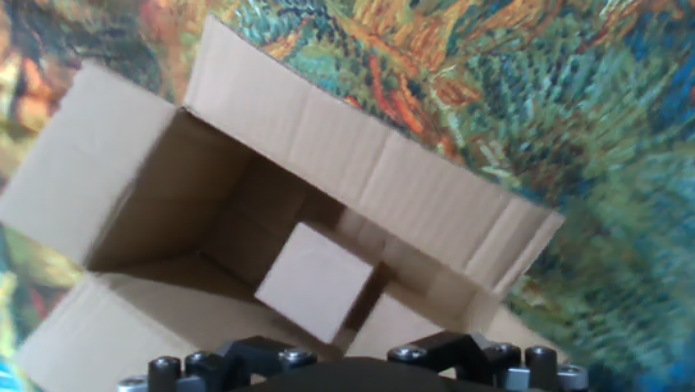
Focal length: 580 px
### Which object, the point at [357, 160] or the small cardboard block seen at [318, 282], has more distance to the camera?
small cardboard block seen at [318, 282]

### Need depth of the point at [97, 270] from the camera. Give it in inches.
13.3

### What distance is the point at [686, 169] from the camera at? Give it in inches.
16.1

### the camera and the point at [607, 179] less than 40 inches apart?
Yep

